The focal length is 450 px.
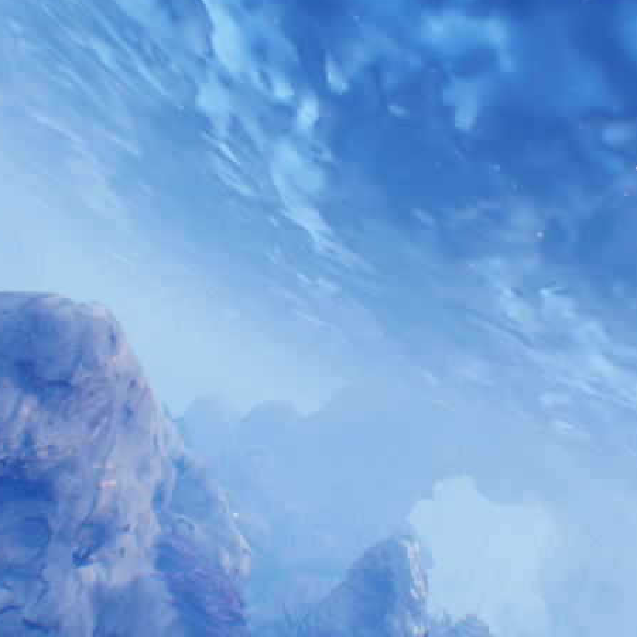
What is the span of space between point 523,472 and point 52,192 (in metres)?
37.8

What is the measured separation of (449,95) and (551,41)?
229cm

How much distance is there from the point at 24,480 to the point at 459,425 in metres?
26.4

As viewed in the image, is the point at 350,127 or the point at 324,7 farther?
the point at 350,127

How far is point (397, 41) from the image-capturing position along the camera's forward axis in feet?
28.7

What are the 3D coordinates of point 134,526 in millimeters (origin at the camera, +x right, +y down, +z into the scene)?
(-3821, 4322, 10071)

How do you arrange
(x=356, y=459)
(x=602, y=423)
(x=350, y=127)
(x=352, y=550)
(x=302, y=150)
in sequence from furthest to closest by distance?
(x=356, y=459), (x=352, y=550), (x=602, y=423), (x=302, y=150), (x=350, y=127)

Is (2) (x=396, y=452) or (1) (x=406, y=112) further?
(2) (x=396, y=452)

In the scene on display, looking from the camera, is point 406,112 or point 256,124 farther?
point 256,124

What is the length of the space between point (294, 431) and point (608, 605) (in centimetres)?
2101

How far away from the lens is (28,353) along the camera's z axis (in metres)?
8.15

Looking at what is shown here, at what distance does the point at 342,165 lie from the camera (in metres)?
13.2

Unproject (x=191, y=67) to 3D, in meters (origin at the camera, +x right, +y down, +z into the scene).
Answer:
(-3.64, -7.27, 12.75)

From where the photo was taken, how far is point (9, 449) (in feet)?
25.2

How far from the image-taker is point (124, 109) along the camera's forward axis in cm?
1685

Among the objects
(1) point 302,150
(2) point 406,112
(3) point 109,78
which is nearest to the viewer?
(2) point 406,112

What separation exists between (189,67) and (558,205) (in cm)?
1078

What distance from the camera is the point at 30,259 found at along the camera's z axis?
149 ft

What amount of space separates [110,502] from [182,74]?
1155 centimetres

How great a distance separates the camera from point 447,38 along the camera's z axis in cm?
818

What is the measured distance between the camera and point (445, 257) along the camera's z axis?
14.8m

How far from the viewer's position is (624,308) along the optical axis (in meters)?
12.4

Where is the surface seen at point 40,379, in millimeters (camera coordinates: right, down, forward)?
(-4819, 1024, 8249)
